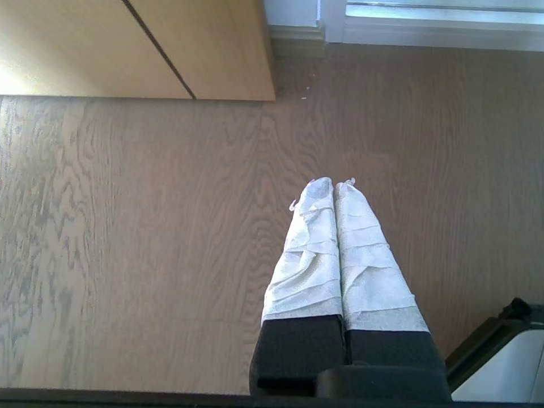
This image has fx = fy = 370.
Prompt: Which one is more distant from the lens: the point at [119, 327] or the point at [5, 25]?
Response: The point at [119, 327].

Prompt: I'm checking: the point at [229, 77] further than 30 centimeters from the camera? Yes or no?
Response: Yes.

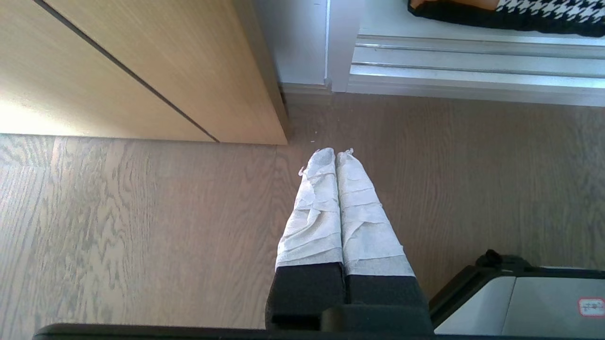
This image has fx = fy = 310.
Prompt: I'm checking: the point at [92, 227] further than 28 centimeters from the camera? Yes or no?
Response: Yes.

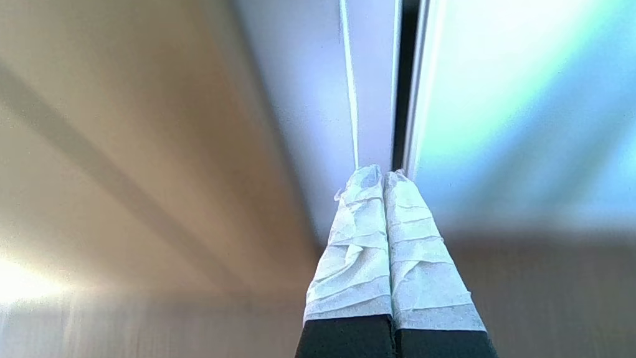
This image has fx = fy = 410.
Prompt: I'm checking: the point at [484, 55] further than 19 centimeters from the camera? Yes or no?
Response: Yes.

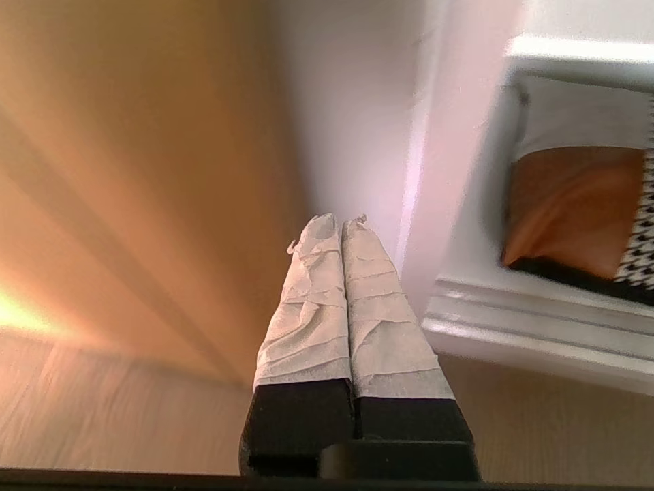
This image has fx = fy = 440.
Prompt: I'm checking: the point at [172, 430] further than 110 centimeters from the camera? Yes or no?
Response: No.

